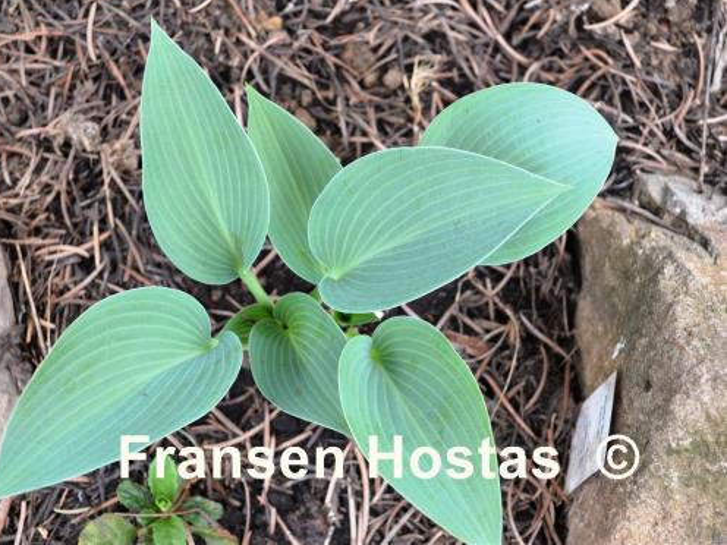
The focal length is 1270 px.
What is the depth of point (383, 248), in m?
0.518
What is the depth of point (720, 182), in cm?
63.4
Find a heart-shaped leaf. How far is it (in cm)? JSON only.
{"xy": [115, 387], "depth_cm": 49.5}
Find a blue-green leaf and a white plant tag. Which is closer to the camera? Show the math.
Blue-green leaf: pixel (197, 170), depth ≈ 52.3 cm
White plant tag: pixel (591, 434), depth ≈ 58.9 cm
Compare the depths: 52.3 < 58.9
Answer: blue-green leaf
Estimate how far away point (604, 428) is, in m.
0.576
